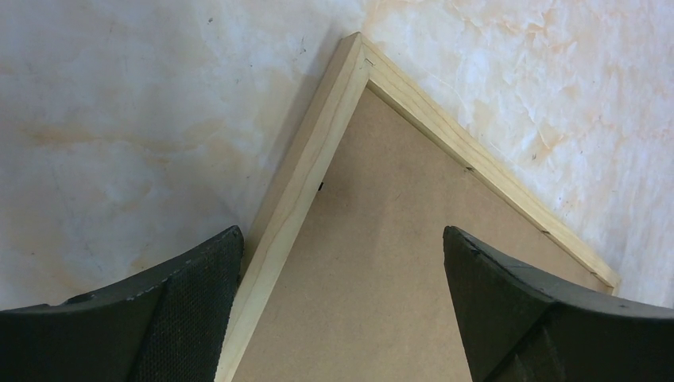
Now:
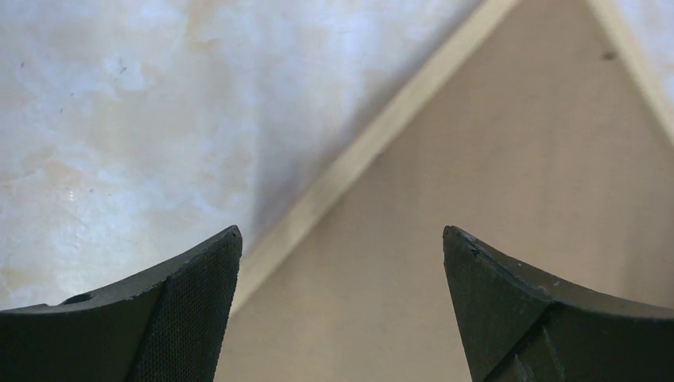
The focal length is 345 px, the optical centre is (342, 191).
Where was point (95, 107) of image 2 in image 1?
[271, 86]
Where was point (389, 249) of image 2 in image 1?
hidden
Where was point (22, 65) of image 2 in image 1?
[211, 22]
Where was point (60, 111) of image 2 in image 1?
[237, 82]
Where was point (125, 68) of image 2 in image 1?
[306, 50]
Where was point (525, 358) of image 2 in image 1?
on the gripper
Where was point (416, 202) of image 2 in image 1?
[487, 221]
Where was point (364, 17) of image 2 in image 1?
[482, 54]
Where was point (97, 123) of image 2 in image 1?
[269, 104]
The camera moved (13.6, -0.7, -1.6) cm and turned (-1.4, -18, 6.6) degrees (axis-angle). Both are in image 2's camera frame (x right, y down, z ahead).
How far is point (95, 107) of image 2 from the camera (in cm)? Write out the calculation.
Match in image 1: (271, 86)
Lens distortion: small
With the camera's turn undone = (271, 86) rotated by (1.4, 18, -6.6) degrees = (368, 81)
Disparity in x = 368 - 95 = 273 px
Pixels from centre = 368 - 342 = 26 px
Depth = (focal length · move right - pixels from centre · move ahead) / disparity = (345 · 13.6 - 26 · (-1.6)) / 273 = (4692 - (-41.6)) / 273 = 4733.6 / 273 = 17.3 cm
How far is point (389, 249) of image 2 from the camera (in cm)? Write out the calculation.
Match in image 1: hidden, so can't triangulate
Depth ≈ 22.5 cm
